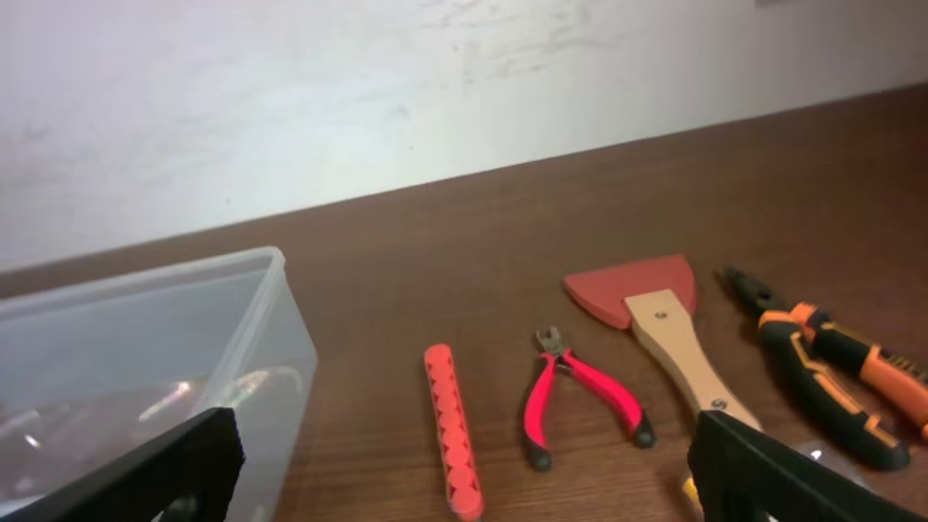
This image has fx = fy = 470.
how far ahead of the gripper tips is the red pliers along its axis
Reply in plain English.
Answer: The along-axis distance from the fingertips to the red pliers works out to 188 millimeters.
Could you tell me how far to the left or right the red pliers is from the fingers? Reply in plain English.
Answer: Compared with the fingertips, the red pliers sits off to the side by 65 millimeters to the right.
